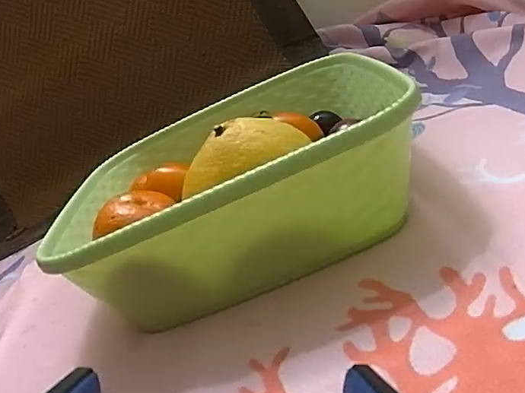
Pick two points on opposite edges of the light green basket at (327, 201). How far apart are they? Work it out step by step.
Physical size ≈ 14.4 cm
Opposite edges: (63, 275), (409, 123)
Size in pixels = √((409 - 63)² + (275 - 123)²) = 378 px
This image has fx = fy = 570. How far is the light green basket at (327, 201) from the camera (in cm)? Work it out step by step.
Distance from the camera = focal length × physical size / size in pixels = 570 × 14.4 / 378 = 21.7 cm
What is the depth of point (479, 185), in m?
0.22
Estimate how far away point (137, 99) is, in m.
0.52
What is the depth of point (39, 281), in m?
0.37
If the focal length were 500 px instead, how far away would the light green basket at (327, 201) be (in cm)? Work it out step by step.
Distance from the camera = focal length × physical size / size in pixels = 500 × 14.4 / 378 = 19.0 cm
